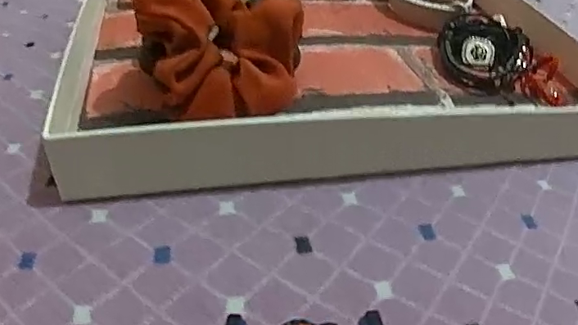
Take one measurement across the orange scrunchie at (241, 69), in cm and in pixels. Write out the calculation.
Actual size ≈ 6.8 cm
Opposite edges: (158, 53), (297, 44)
Size in pixels = √((297 - 158)² + (53 - 44)²) = 139 px
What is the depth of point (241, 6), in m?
0.241
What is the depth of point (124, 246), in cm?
18.5
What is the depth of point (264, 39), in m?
0.232
